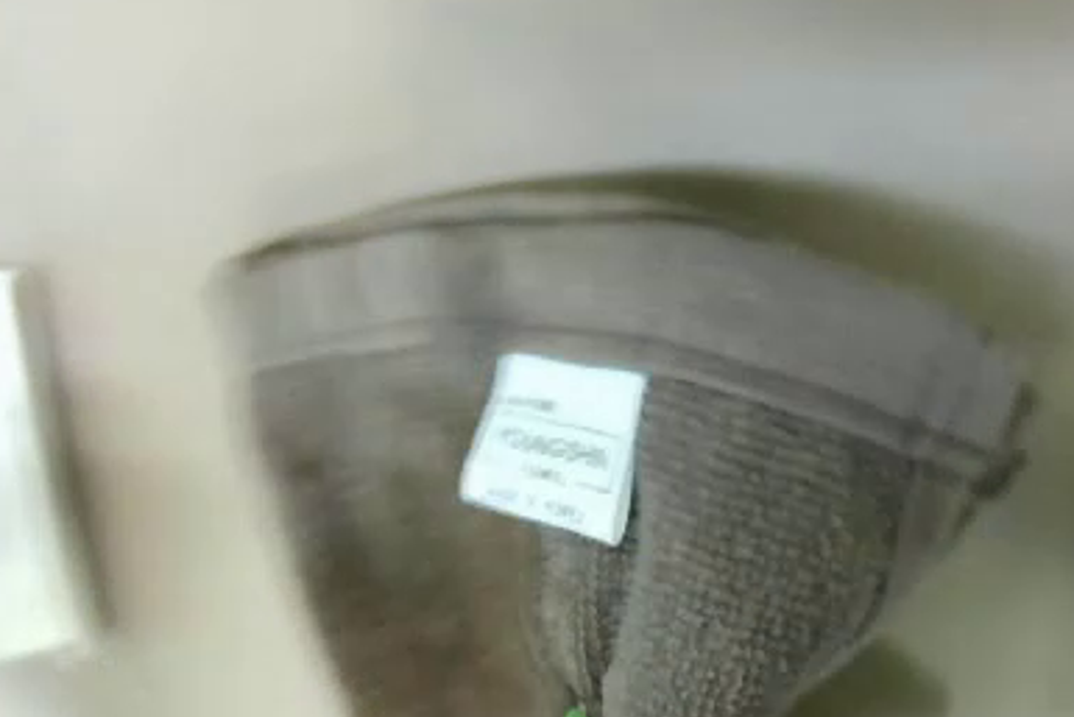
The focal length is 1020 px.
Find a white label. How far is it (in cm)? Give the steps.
Position in the image: (562, 450)
Endpoints: (537, 522), (585, 367)
Apparent span = √((585 - 537)² + (522 - 367)²) = 162 px
True span ≈ 2.2 cm
Depth = focal length · true span / apparent span = 1020 · 2.2 / 162 = 13.9 cm
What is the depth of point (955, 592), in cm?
17.5
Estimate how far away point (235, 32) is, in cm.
18.6
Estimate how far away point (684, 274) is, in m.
0.128
